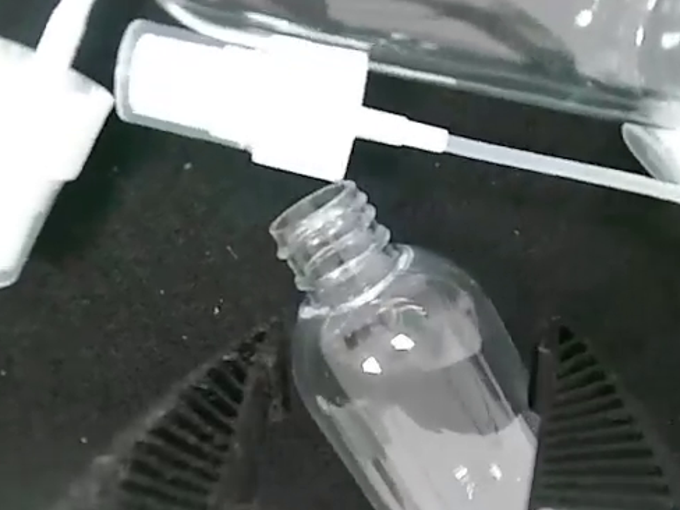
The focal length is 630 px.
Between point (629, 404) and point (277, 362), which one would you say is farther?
point (277, 362)

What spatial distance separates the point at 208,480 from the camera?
94 millimetres

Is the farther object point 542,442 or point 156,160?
point 156,160

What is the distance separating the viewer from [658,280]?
0.142m

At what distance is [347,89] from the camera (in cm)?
11.3

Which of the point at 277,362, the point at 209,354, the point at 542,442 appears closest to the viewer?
the point at 542,442

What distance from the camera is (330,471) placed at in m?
0.157

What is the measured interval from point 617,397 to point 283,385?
59 millimetres

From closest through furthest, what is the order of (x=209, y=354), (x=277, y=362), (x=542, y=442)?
(x=542, y=442) → (x=277, y=362) → (x=209, y=354)

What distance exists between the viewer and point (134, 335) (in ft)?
0.469

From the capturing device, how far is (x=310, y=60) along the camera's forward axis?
0.112 metres

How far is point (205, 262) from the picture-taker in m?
0.138

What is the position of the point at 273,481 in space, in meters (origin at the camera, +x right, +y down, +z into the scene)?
(-0.016, 0.056, 0.157)

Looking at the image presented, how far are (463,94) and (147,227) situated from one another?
7.2 centimetres

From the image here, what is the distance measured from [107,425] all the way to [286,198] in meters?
0.070

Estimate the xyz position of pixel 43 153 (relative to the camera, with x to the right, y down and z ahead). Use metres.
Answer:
(-0.053, -0.018, 0.115)

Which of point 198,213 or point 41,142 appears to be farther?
point 198,213

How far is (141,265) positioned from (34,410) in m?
0.045

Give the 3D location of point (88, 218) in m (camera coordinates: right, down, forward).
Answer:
(-0.053, -0.008, 0.134)

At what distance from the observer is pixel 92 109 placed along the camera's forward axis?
11.5 centimetres

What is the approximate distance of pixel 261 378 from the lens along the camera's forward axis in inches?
4.52

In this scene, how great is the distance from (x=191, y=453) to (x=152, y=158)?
6.2 cm
